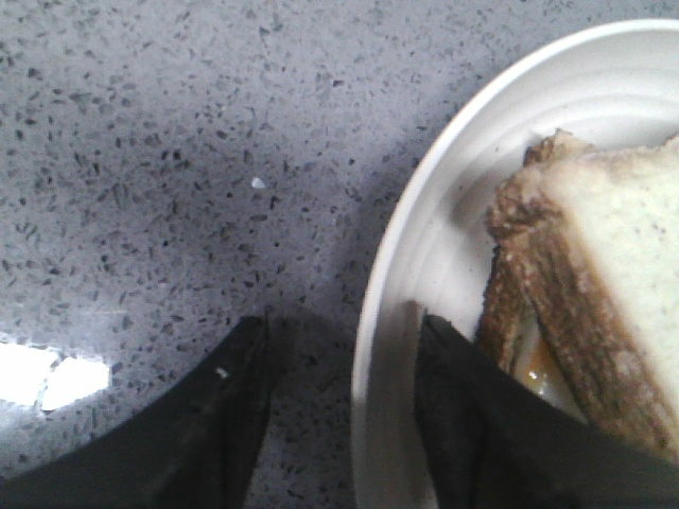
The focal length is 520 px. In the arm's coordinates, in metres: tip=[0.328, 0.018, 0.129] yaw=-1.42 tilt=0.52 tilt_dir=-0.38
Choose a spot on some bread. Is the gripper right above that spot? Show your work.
Bread: at (584, 222)
Where the gripper would land: (338, 381)
Error right in the picture ≈ 0.039 m
Error up in the picture ≈ 0.036 m
Picture right, in the arm's axes = (cos(yaw), sin(yaw)) = (cos(-1.42), sin(-1.42)) = (0.150, -0.989)
Picture up, in the arm's axes = (-sin(yaw), cos(yaw)) = (0.989, 0.150)
Move = error right × picture right + error up × picture up = 0.039 × (0.150, -0.989) + 0.036 × (0.989, 0.150) = (0.041, -0.033) m
New position = tip + move = (0.328, 0.018) + (0.041, -0.033) = (0.369, -0.015) m
Length of the move = √(0.041² + (-0.033)²) = 0.053 m
Lined up (within 0.02 m)? 0.053 ≥ 0.02, so no
